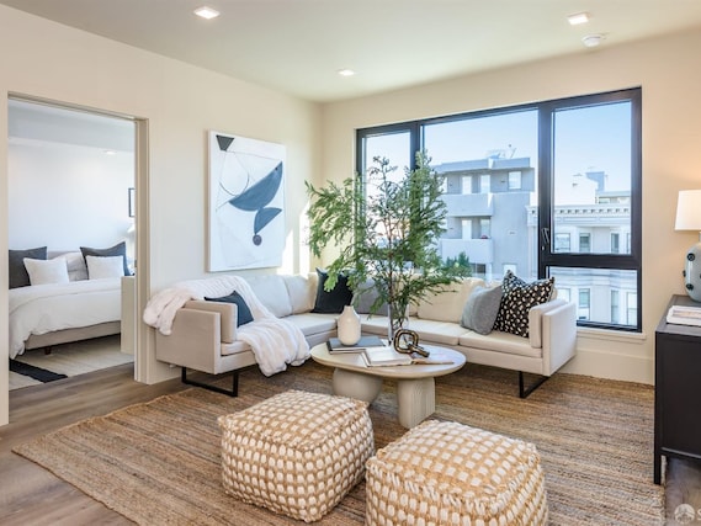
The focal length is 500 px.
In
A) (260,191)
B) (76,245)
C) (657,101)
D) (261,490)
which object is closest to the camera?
(261,490)

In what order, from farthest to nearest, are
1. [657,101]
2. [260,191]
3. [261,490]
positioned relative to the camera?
[260,191] > [657,101] > [261,490]

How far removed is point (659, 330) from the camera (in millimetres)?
2330

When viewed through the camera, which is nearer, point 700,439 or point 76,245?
point 700,439

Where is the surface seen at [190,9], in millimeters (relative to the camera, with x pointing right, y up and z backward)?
(-1006, 1596, -3176)

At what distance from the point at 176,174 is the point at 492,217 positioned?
9.21 ft

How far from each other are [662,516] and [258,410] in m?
1.80

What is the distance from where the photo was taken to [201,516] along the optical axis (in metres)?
2.12

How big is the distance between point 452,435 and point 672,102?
124 inches

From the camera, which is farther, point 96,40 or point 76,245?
point 76,245

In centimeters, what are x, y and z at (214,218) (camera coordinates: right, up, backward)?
(-120, 39, -447)

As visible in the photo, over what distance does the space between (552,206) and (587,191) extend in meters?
0.29

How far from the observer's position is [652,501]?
2167 millimetres

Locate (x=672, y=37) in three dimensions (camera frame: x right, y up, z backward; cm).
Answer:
(236, 165, -361)

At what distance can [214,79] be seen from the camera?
4455 millimetres

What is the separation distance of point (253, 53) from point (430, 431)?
10.5ft

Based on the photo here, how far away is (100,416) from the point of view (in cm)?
330

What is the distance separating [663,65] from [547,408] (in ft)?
8.72

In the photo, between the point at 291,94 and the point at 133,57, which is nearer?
the point at 133,57

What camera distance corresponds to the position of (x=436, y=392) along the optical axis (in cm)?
374

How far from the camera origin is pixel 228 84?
4578 millimetres

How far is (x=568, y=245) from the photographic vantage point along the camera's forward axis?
418cm

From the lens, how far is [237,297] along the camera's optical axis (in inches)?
160
